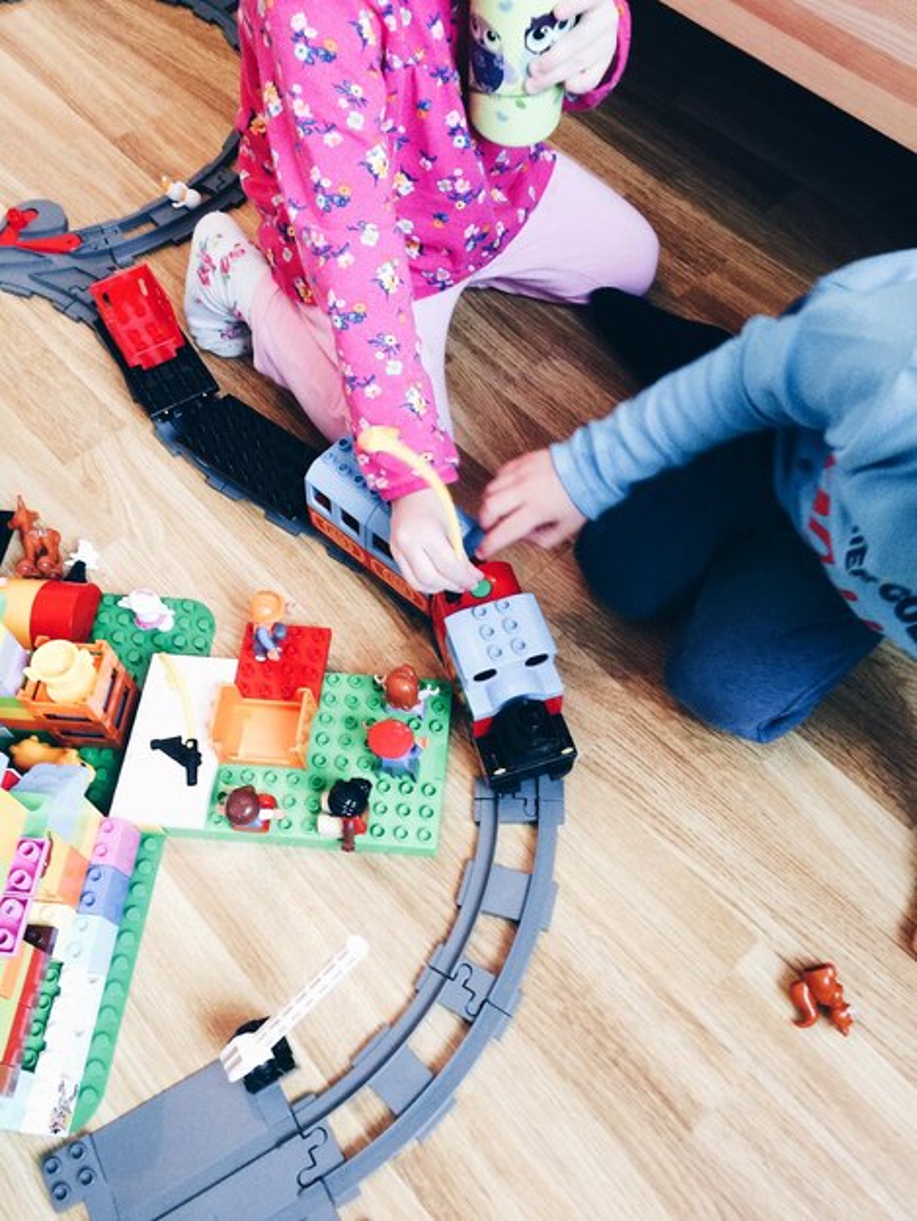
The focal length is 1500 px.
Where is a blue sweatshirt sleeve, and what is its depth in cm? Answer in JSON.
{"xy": [679, 416], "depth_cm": 93.8}
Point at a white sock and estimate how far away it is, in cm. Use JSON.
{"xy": [221, 285], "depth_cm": 117.3}
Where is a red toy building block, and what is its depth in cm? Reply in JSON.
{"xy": [139, 316], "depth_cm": 121.1}
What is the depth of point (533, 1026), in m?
1.010
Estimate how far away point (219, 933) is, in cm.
103.5
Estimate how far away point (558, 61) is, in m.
0.940
